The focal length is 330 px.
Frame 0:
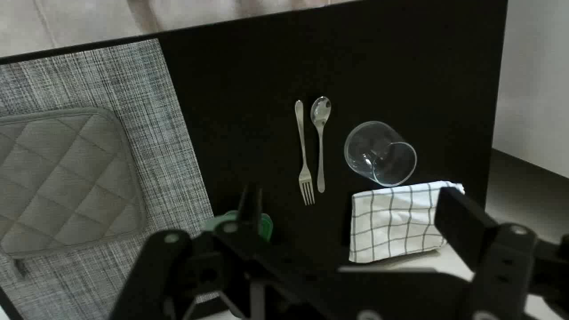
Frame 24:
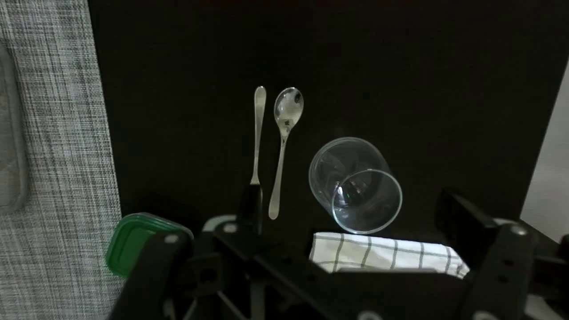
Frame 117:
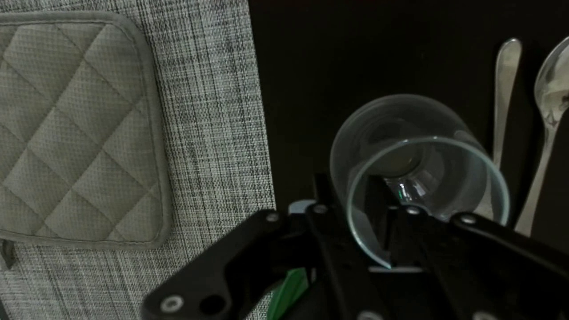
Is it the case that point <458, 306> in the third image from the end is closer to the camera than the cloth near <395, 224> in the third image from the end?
yes
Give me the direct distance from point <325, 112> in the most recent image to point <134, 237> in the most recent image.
As the crow flies, point <325, 112> in the most recent image to point <134, 237> in the most recent image is 21.4 cm.
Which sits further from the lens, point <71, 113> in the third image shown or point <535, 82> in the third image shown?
As for point <535, 82> in the third image shown and point <71, 113> in the third image shown, the farther away is point <71, 113> in the third image shown.
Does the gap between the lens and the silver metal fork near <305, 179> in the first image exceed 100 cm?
no
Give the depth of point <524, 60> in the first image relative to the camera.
The image puts point <524, 60> in the first image at a depth of 68.6 cm.
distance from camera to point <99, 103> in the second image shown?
Relative to the camera, point <99, 103> in the second image shown sits at a depth of 36.3 cm.
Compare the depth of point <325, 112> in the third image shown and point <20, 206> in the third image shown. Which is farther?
Depth comparison of point <325, 112> in the third image shown and point <20, 206> in the third image shown: the farther is point <20, 206> in the third image shown.
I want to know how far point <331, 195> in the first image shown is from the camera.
Measured from the camera, point <331, 195> in the first image shown is 59.3 cm away.
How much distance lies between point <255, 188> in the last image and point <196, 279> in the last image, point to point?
The Euclidean distance from point <255, 188> in the last image to point <196, 279> in the last image measures 19.2 cm.
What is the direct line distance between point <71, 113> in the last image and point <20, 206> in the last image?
As the crow flies, point <71, 113> in the last image to point <20, 206> in the last image is 12.2 cm.
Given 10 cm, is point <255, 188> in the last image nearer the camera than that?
no
